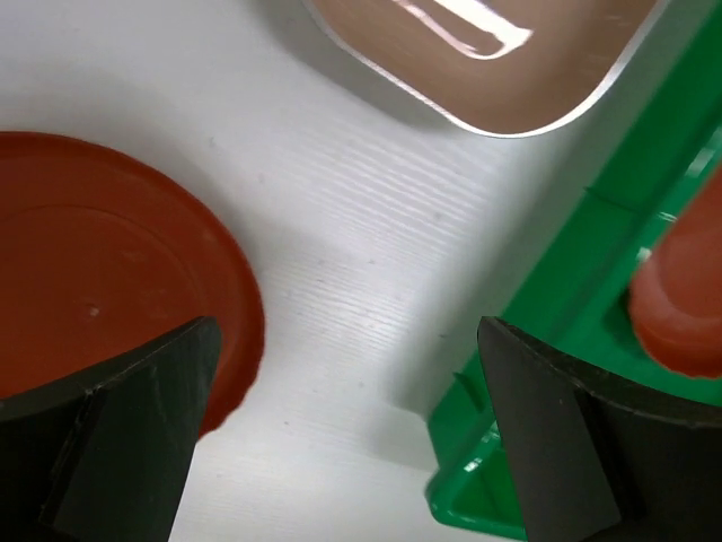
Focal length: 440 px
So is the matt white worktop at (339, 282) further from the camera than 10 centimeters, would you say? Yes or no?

yes

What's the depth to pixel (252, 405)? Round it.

roughly 26 centimeters

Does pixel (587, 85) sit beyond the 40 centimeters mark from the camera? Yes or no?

no

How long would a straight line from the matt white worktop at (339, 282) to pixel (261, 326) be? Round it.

roughly 5 centimeters

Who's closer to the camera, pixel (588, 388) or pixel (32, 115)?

pixel (588, 388)

